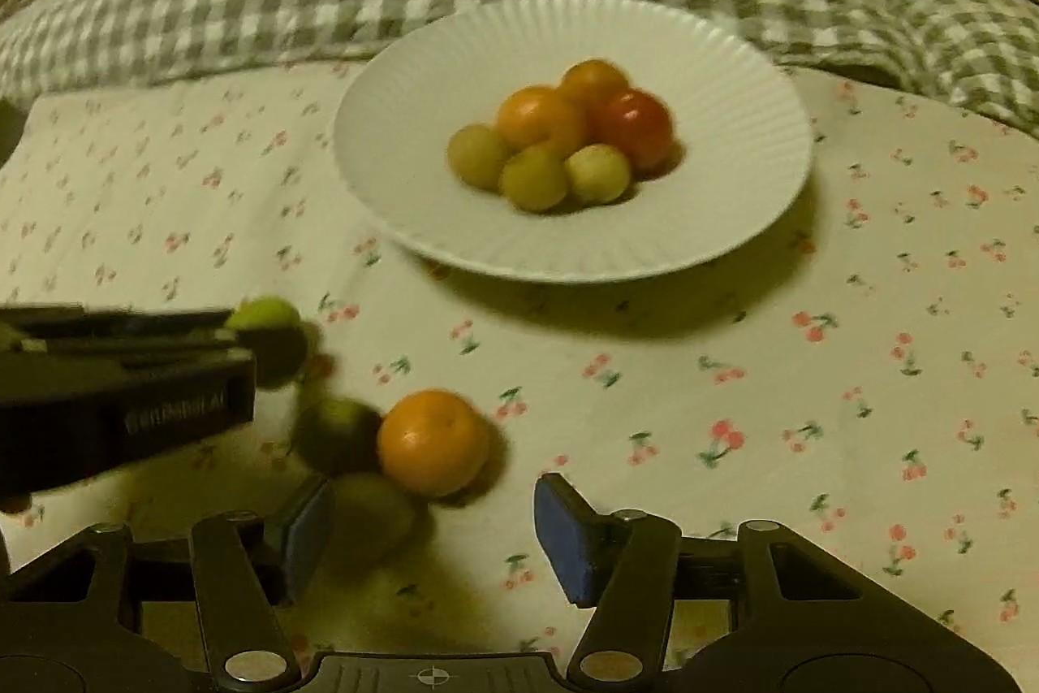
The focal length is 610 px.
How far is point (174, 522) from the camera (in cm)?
20.6
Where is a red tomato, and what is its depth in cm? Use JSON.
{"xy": [635, 124], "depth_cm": 23.3}
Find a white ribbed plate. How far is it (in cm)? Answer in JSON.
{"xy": [739, 117], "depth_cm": 23.9}
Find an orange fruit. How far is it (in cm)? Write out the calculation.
Position in the image: (432, 443)
Edge pixels: (388, 413), (478, 473)
Span in the image = √((478 − 388)² + (473 − 413)²) = 108 px
Real span ≈ 3.4 cm
Depth = focal length × real span ÷ span in the image = 610 × 3.4 ÷ 108 = 19.2 cm
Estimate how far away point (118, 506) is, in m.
0.214
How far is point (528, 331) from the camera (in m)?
0.226
